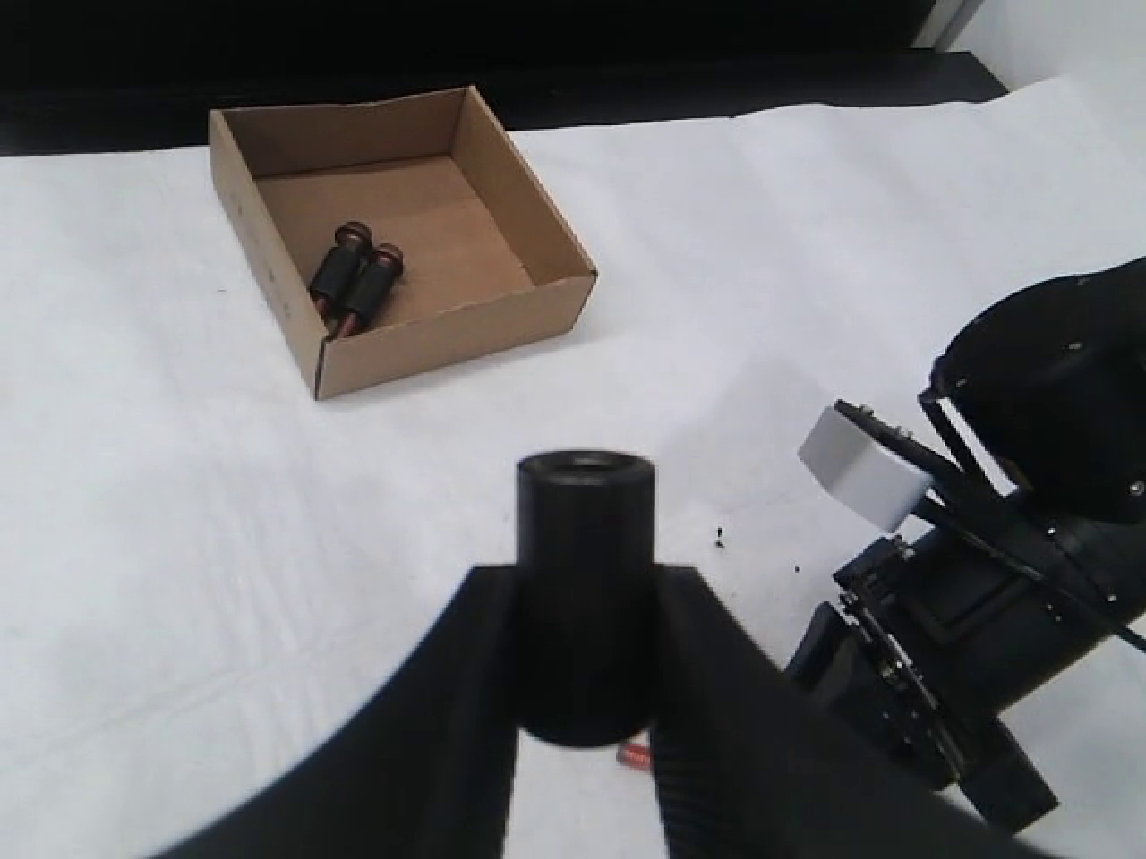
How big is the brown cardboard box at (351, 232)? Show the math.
Physical size: about 15.4 cm
Opposite edges: (250, 260), (538, 181)
Size in the image = sqrt((538 - 250)^2 + (260 - 181)^2) = 299 px
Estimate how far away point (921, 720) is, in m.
0.272
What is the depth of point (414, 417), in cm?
42.9
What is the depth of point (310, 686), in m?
0.349
